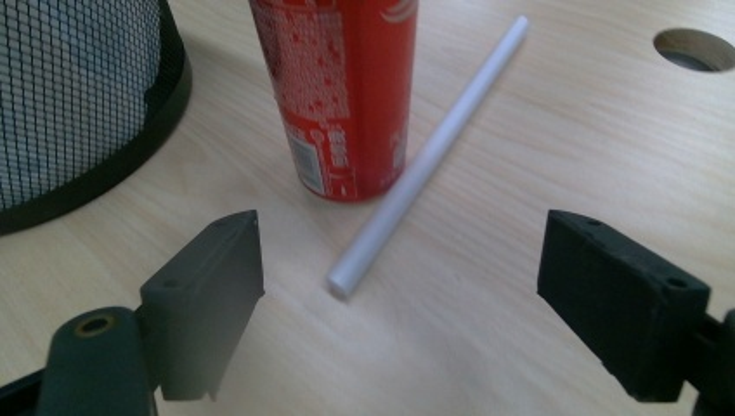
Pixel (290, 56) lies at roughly 0.13 meters from the camera.
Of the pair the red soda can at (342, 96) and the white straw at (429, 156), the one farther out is the white straw.
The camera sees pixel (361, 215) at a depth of 0.19 meters.
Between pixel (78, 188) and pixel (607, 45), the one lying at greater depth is pixel (607, 45).
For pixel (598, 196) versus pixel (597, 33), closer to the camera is pixel (598, 196).
